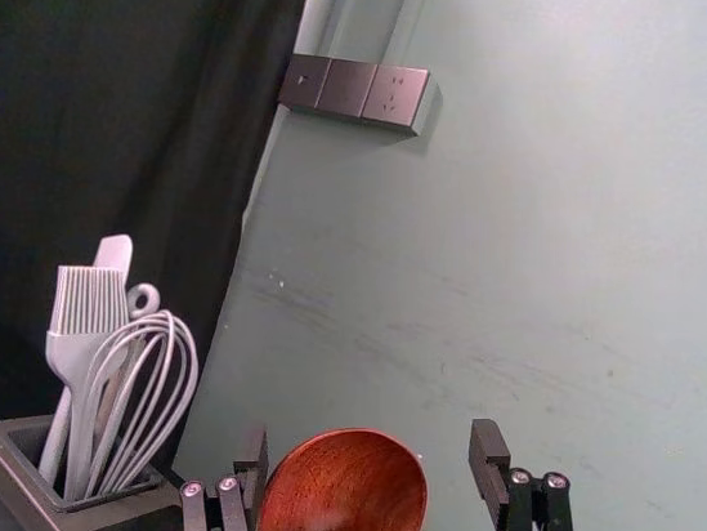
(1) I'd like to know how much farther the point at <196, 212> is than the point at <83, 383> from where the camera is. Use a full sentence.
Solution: The depth of the point at <196, 212> minus the depth of the point at <83, 383> comes out to 0.630 meters.
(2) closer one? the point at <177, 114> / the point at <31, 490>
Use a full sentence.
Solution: Of the point at <177, 114> and the point at <31, 490>, nearest the camera position is the point at <31, 490>.
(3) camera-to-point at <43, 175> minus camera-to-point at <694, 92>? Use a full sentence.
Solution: In this image, the point at <43, 175> is behind the point at <694, 92> by roughly 0.097 meters.
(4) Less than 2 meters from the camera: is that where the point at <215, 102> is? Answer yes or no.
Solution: yes
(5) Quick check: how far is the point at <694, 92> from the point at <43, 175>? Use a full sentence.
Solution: A string stretched from the point at <694, 92> to the point at <43, 175> would measure 0.859 meters.
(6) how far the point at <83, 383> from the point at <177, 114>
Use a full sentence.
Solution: The point at <177, 114> lies at a distance from the point at <83, 383> of about 0.669 meters.
